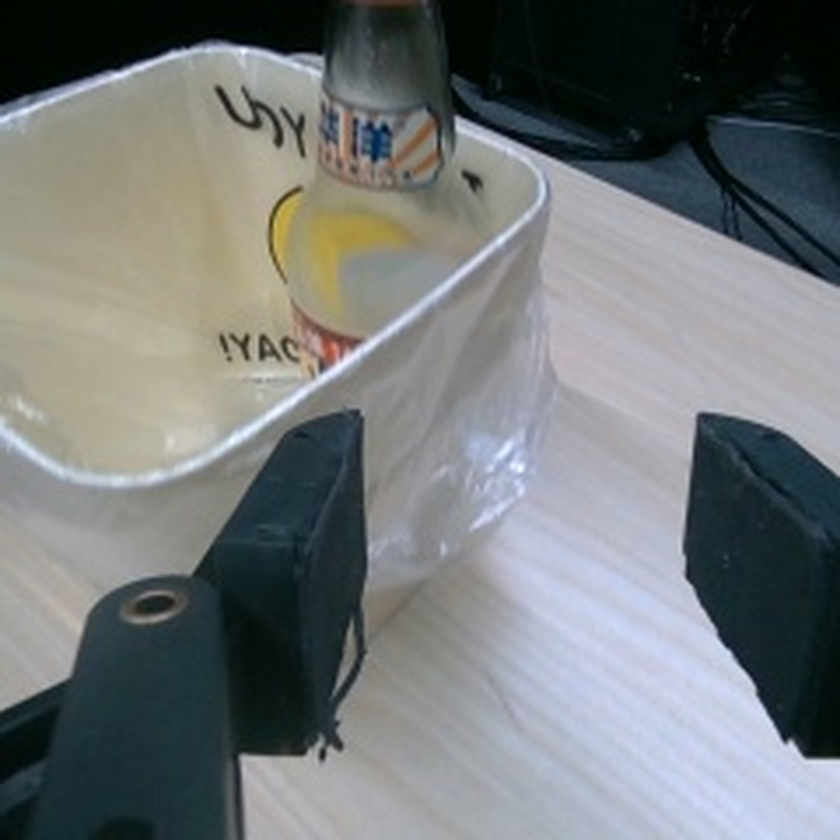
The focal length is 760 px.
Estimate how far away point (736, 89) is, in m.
1.87
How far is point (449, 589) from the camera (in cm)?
28.9
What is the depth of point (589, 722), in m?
0.26
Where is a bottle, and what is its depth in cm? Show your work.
Position in the image: (386, 229)
Edges: (309, 187), (463, 187)
Apparent size = 463 − 309 = 154 px
True size ≈ 4.1 cm
Depth = focal length × true size / apparent size = 760 × 4.1 / 154 = 20.2 cm
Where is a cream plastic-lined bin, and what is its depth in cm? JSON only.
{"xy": [15, 292], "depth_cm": 25.2}
